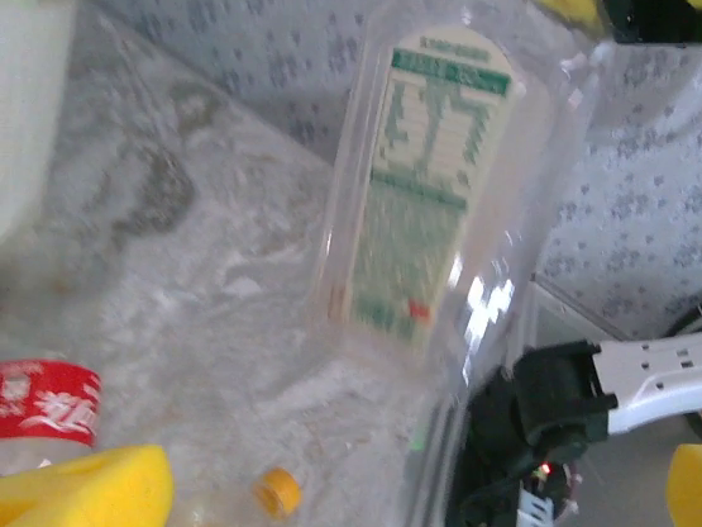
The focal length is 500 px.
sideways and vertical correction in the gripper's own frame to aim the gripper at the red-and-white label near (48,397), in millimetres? 202 millimetres left / 99 millimetres down
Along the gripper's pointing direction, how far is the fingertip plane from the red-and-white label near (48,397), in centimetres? ~14.6 centimetres
